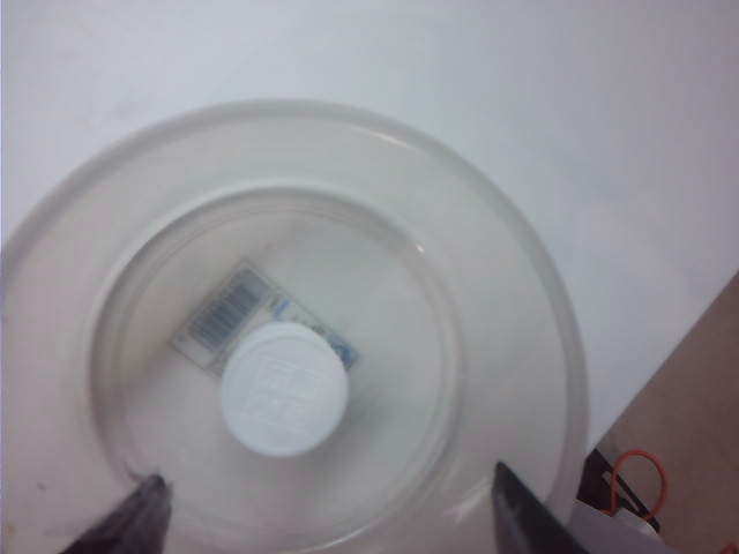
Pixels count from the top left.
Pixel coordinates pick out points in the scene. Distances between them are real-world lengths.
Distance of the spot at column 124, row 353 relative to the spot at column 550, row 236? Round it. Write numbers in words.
Seven inches.
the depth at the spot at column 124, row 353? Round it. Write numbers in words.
Seven inches.
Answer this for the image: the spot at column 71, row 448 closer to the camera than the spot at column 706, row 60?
Yes.
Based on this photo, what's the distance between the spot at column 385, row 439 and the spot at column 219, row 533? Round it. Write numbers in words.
Three inches.
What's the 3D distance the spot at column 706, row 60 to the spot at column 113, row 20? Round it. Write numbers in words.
Ten inches.
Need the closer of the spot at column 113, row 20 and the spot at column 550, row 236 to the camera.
The spot at column 113, row 20.
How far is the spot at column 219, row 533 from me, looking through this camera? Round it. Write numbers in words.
Eight inches.
